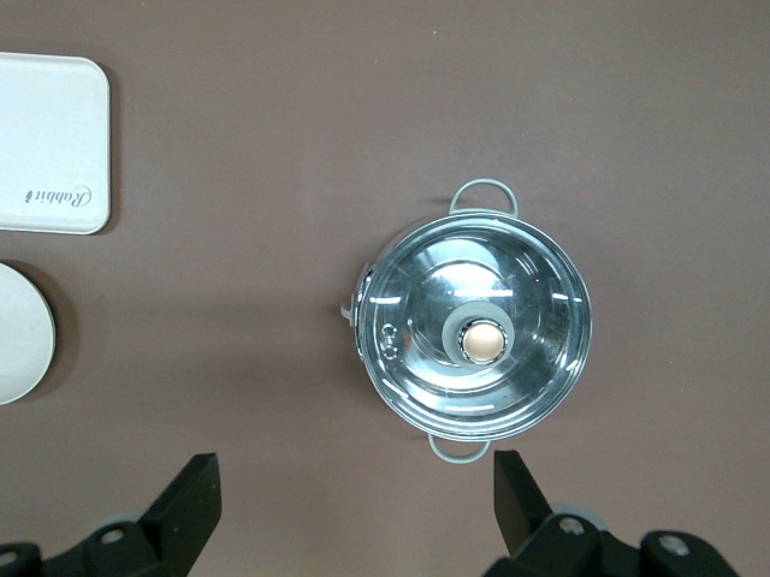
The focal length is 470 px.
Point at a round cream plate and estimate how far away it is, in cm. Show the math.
Pixel: (18, 335)
Edge pixels: (28, 279), (28, 392)
Span in the image = 392 - 279 = 113 px
True span ≈ 15.2 cm
Depth = focal length · true span / span in the image = 470 · 15.2 / 113 = 63.2 cm
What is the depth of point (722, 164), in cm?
58.2
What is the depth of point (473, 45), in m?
0.573
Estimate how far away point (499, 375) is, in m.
0.539
